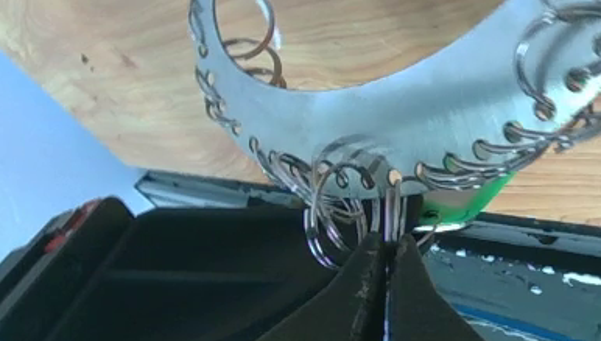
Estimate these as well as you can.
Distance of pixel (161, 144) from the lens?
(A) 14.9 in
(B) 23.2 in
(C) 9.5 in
B
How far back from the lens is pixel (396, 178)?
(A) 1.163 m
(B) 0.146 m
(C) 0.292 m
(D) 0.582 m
B
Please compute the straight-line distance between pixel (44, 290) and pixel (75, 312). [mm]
9 mm
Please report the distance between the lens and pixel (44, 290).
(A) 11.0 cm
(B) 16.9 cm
B
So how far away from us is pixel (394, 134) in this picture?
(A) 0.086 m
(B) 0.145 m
B
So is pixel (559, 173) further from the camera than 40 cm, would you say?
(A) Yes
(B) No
B
